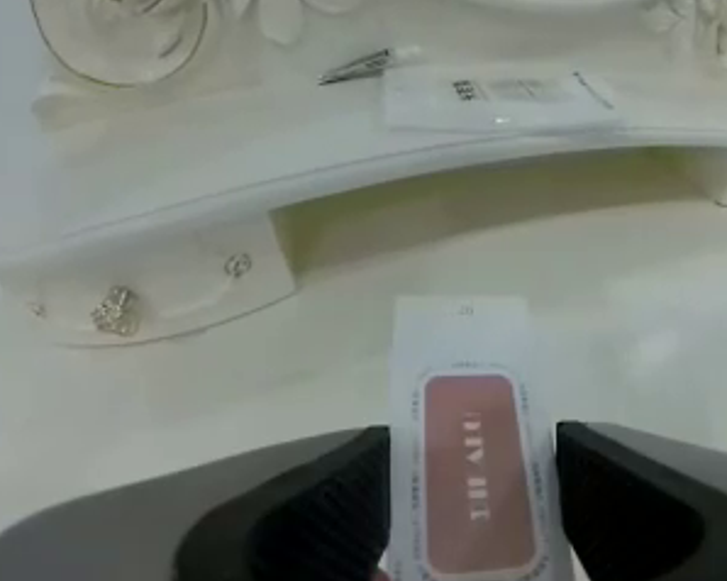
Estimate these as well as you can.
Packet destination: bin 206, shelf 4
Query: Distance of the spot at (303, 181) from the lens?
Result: about 15.7 centimetres
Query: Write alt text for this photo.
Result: A gripper holds a flat packet in front of a white vanity with an ornate drawer knob.
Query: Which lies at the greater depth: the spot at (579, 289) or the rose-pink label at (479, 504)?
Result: the spot at (579, 289)
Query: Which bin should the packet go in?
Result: The packet should go in bin 206.
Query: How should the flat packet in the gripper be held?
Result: Gently, by its side edges.
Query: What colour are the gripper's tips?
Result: The gripper's tips are black.
